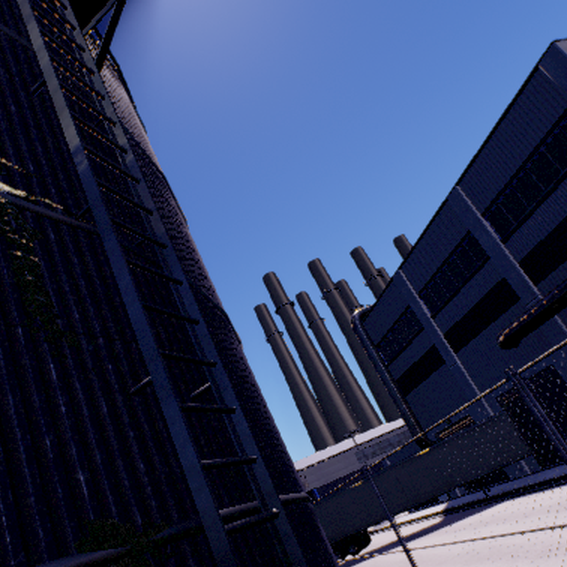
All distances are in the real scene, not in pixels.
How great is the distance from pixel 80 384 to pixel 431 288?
3050 cm

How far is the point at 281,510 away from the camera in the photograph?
13.3 ft

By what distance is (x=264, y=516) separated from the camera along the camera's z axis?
150 inches

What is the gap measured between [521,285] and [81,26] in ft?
76.0

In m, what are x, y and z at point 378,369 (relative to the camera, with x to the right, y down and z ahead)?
(7.46, 7.00, 37.71)

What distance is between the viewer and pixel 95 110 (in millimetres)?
6027

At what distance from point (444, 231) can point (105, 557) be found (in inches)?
1144

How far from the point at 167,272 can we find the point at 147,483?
2.38 m

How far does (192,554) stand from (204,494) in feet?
1.71

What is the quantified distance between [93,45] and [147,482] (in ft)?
29.1

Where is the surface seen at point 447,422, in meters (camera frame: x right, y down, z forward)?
(11.40, 9.83, 33.16)

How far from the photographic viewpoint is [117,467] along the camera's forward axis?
3364 millimetres

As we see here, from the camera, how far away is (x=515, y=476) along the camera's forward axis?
94.3ft

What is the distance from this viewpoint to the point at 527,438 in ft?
90.5

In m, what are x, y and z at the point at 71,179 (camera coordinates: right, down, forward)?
(-2.31, -1.10, 5.26)

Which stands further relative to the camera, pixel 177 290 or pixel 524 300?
pixel 524 300

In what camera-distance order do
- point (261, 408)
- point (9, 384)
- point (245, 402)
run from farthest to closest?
point (261, 408) > point (245, 402) > point (9, 384)

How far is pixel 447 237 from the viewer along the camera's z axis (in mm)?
29349

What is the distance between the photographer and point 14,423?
116 inches

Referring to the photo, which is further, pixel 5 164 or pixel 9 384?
pixel 5 164

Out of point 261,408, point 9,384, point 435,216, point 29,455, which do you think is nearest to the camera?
point 29,455

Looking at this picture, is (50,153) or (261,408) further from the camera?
(261,408)

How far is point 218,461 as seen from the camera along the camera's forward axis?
3.74 metres
